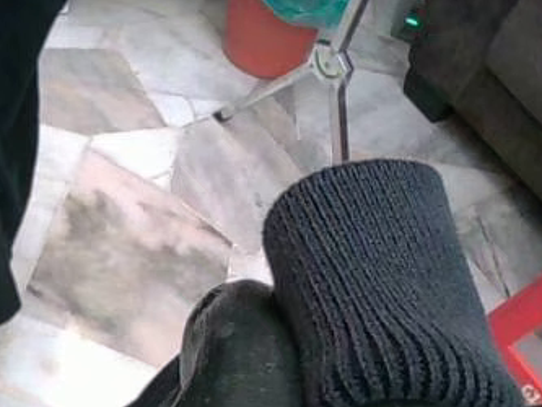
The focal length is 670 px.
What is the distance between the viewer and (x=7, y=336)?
966 mm

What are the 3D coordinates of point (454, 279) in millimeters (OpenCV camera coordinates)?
(22, 9, 78)

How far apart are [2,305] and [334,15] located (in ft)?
2.881

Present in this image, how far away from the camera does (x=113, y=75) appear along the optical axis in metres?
1.375

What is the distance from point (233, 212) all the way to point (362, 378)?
1179 mm

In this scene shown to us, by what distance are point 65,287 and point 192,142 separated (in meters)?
0.418

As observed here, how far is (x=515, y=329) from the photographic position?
41.48 inches

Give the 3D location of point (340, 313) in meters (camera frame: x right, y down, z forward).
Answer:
(0.007, 0.012, 0.069)

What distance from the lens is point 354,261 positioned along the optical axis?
0.074m

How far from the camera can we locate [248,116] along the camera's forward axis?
141.8cm

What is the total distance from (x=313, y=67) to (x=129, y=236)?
0.432 m

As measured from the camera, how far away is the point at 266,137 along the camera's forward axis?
139.4 centimetres

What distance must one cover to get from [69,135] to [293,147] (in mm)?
457

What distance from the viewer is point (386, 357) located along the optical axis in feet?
0.209

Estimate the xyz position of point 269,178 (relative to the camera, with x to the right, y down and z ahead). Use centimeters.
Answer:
(-0.3, -4.9, 132.2)

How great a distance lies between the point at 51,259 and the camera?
1.067 meters

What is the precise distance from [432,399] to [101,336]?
100.1 cm

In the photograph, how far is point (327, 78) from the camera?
113.9 cm
